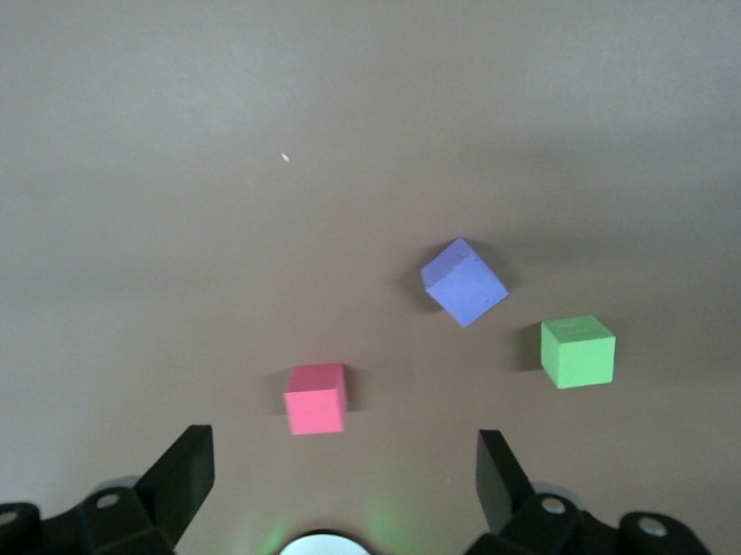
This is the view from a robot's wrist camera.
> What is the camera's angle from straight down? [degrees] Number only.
20
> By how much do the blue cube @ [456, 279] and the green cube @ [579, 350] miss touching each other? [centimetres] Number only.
8.6
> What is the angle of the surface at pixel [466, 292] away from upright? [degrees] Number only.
87
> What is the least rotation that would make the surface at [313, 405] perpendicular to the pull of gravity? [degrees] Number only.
1
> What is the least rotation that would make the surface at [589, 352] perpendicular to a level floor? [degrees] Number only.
87
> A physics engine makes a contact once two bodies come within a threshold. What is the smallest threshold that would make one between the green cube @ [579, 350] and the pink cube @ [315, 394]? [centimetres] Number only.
23.6
